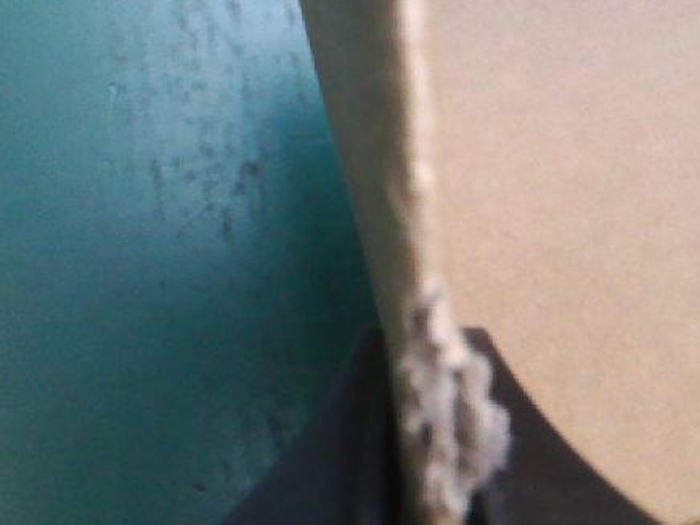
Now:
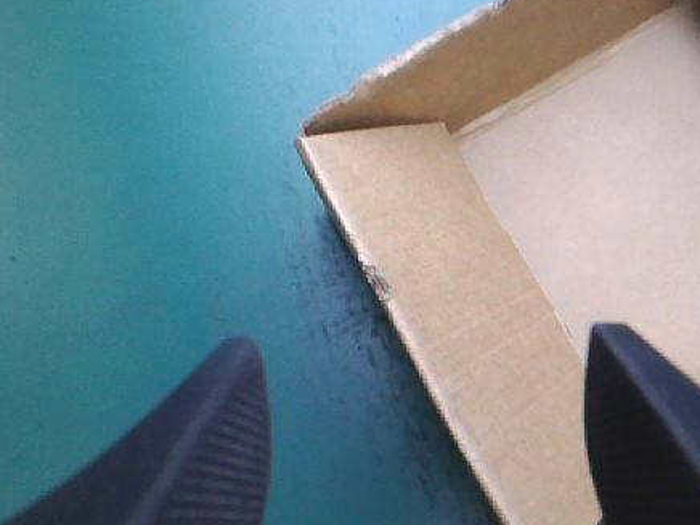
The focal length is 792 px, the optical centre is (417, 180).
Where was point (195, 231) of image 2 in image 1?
out of view
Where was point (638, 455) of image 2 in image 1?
on the gripper
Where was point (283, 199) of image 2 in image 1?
out of view
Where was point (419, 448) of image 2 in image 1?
[277, 375]
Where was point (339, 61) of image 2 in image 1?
out of view
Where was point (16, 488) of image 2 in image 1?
out of view
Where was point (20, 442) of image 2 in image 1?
out of view
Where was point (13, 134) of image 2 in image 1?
out of view
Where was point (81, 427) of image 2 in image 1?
out of view
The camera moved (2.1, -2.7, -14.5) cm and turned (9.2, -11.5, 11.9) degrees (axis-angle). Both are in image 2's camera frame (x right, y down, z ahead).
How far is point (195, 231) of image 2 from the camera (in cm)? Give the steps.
Match in image 1: out of view, so can't triangulate
Depth ≈ 40.5 cm
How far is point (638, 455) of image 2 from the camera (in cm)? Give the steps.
Match in image 1: it moves with the camera, so can't triangulate
Depth ≈ 9.6 cm
